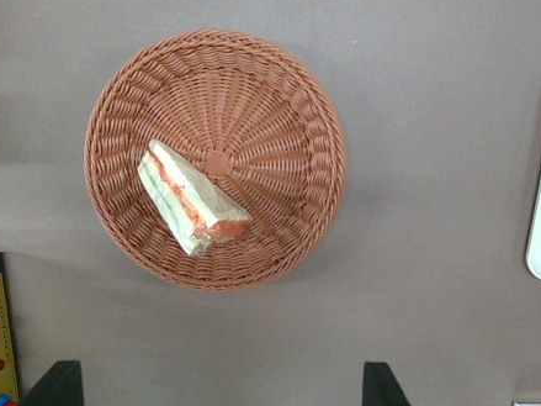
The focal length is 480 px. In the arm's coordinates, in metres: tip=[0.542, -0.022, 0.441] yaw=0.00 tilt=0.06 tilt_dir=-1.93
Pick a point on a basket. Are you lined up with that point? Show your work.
Basket: pixel (224, 98)
Where the gripper would land: (257, 180)
Gap right in the picture ≈ -0.037 m
Gap up in the picture ≈ 0.098 m
Picture right, in the arm's axes = (cos(yaw), sin(yaw)) = (cos(0.00), sin(0.00)) = (1.000, 0.000)
Picture up, in the arm's axes = (-sin(yaw), cos(yaw)) = (0.000, 1.000)
Move = gap right × picture right + gap up × picture up = -0.037 × (1.000, 0.000) + 0.098 × (0.000, 1.000) = (-0.037, 0.098) m
Target = tip + move = (0.542, -0.022) + (-0.037, 0.098) = (0.505, 0.076) m
Distance to move = √((-0.037)² + 0.098²) = 0.105 m
Lined up (within 0.02 m)? 0.105 ≥ 0.02, so no
